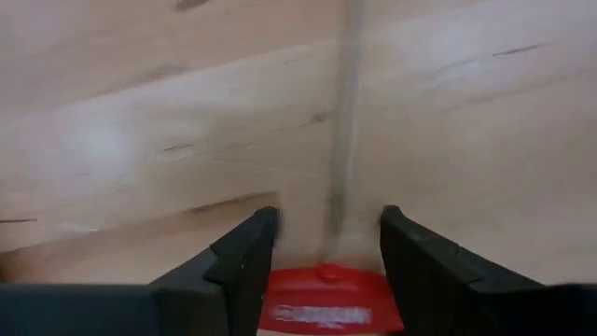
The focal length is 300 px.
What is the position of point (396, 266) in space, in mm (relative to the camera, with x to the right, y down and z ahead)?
(28, 28, 88)

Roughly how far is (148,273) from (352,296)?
7.4 centimetres

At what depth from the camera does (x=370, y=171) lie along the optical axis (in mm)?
100

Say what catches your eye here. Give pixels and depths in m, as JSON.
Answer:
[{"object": "steel shaft", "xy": [342, 140], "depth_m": 0.096}, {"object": "red handle", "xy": [326, 298], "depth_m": 0.104}]

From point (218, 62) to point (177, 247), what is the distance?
0.065 m

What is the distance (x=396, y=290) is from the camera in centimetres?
8.9

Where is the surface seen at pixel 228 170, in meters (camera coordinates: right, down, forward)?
(-0.023, 0.000, 0.098)

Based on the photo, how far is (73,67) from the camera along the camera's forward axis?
8.5cm

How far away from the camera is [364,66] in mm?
88

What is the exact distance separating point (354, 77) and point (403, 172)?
0.035 m

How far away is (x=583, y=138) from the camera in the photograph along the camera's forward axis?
3.88 inches

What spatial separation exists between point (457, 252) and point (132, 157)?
0.096 meters

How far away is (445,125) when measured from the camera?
0.313 ft

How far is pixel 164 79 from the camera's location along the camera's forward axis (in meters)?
0.087

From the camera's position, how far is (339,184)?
0.101m
